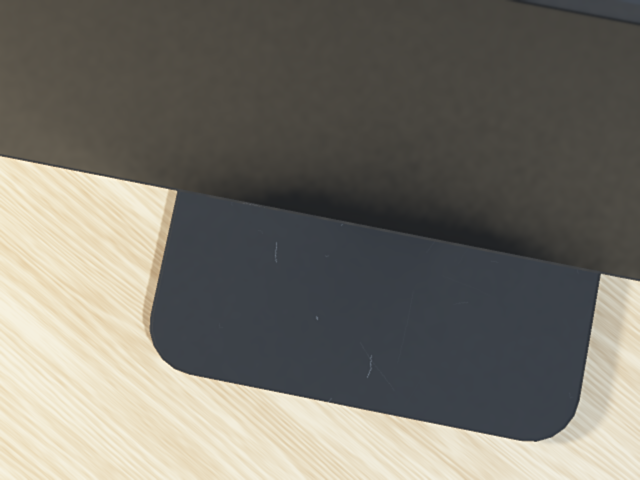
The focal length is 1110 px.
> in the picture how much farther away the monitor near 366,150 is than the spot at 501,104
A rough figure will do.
3 in
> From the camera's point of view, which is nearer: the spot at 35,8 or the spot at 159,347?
The spot at 35,8
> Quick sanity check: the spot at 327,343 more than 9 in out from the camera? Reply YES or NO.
YES
